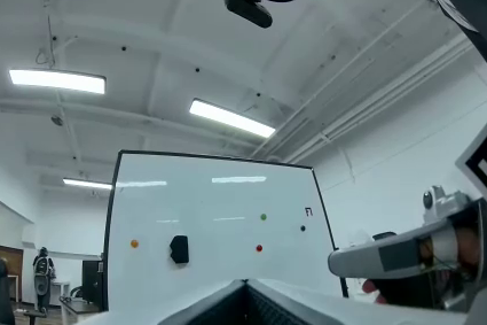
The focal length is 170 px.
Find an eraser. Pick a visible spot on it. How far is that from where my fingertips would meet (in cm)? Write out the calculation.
Where the fingertips would meet: pixel (248, 268), depth ≈ 11.0 cm
Eraser: pixel (179, 250), depth ≈ 65.2 cm
Forward = object depth - fingertip depth = 65.2 - 11.0 = 54.2 cm
Right of the fingertips ≈ -23.8 cm
Down from the fingertips ≈ 19.5 cm
Distance = √(forward² + right² + down²) = √(54.2² + (-23.8)² + 19.5²) = 62.3 cm
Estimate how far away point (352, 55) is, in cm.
192.7
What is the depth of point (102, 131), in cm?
259.6
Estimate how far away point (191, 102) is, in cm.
185.9
